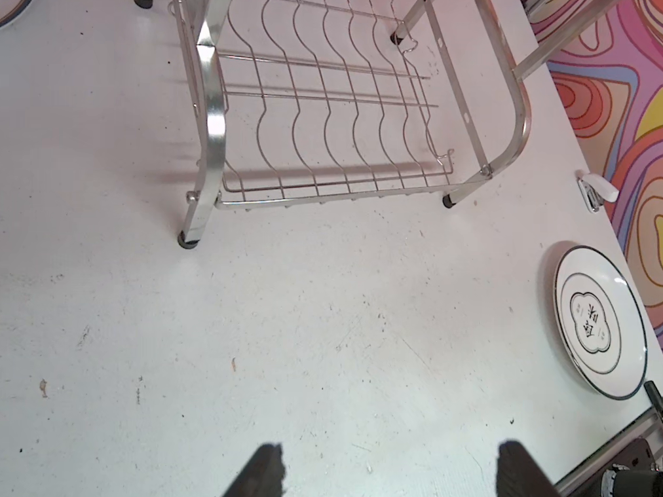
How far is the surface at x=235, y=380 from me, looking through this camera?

It's 37.6 cm away.

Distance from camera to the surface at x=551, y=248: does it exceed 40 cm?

yes

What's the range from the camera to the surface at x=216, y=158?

I'd estimate 28.3 cm.

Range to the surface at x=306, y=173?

That's 46.1 cm.

